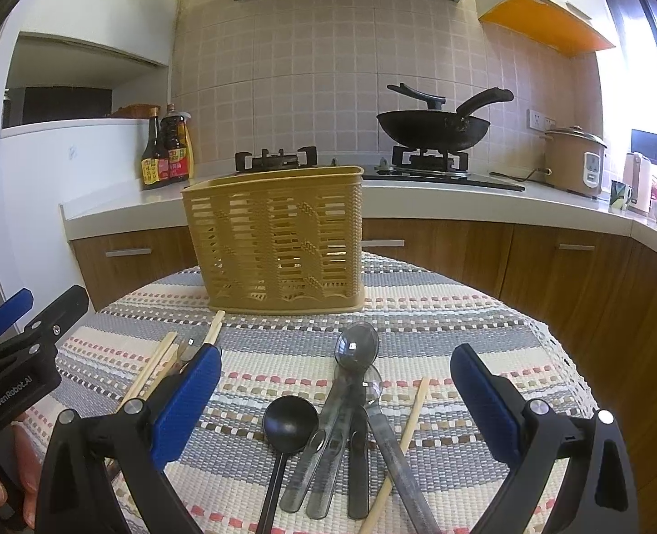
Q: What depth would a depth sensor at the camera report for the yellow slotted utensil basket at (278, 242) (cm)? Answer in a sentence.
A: In this image, the depth of the yellow slotted utensil basket at (278, 242) is roughly 26.5cm.
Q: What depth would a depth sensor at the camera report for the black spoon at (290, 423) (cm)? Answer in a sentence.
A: In this image, the depth of the black spoon at (290, 423) is roughly 16.4cm.
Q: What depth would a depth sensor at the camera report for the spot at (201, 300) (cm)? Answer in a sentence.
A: In this image, the depth of the spot at (201, 300) is roughly 33.3cm.
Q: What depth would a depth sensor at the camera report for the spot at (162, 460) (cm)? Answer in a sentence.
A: In this image, the depth of the spot at (162, 460) is roughly 5.4cm.
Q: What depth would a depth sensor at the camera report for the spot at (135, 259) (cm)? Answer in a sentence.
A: In this image, the depth of the spot at (135, 259) is roughly 48.2cm.
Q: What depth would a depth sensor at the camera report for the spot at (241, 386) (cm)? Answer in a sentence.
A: In this image, the depth of the spot at (241, 386) is roughly 20.8cm.
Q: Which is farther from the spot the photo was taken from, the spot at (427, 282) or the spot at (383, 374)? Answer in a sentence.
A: Of the spot at (427, 282) and the spot at (383, 374), the one with the larger depth is the spot at (427, 282).
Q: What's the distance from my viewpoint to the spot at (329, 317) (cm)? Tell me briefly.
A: The spot at (329, 317) is at a depth of 29.0cm.
